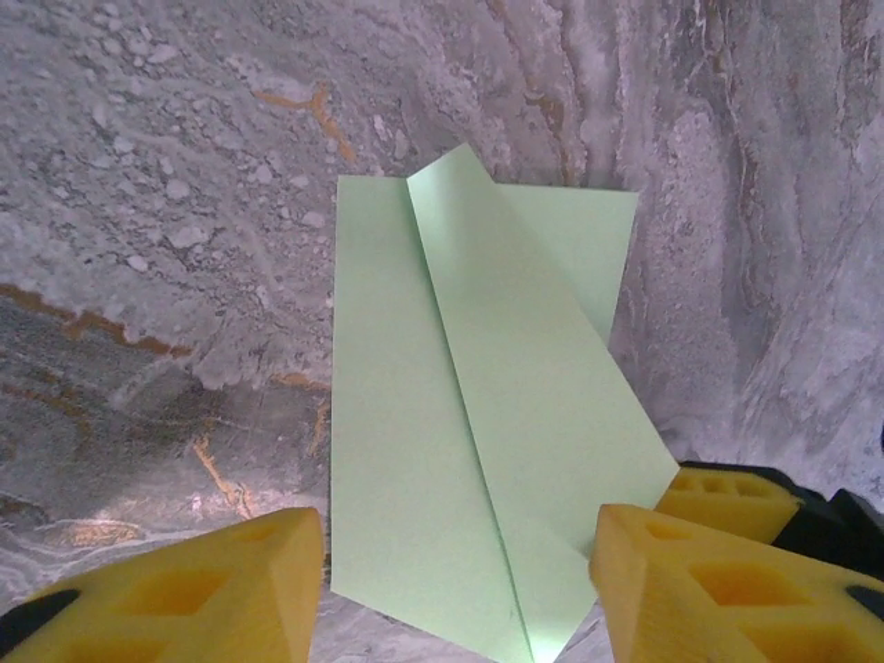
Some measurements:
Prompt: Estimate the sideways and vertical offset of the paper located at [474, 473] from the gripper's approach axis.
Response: right: 0.2in, down: 1.1in

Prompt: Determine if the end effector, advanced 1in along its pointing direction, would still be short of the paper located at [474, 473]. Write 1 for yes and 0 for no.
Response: 1

